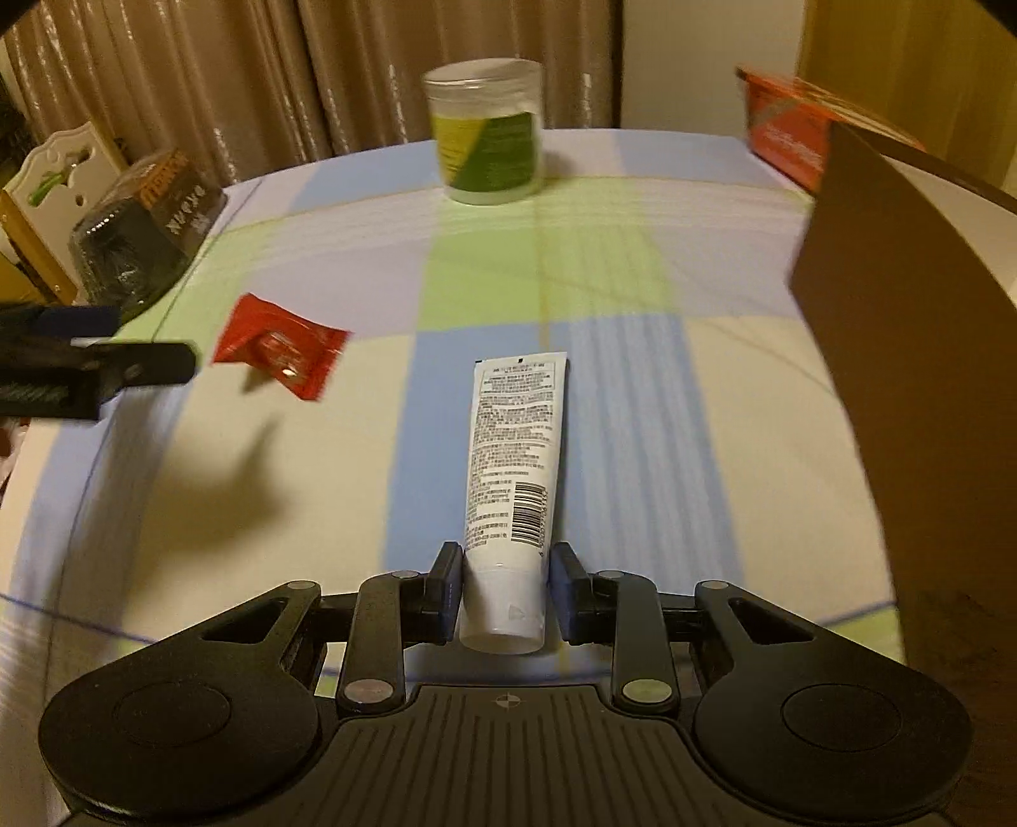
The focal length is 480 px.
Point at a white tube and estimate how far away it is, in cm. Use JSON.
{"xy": [517, 392], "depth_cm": 20.2}
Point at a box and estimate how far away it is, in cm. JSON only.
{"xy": [792, 113], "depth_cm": 27.2}
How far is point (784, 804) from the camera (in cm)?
3.3
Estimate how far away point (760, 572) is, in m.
0.165
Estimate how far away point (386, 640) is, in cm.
6.9
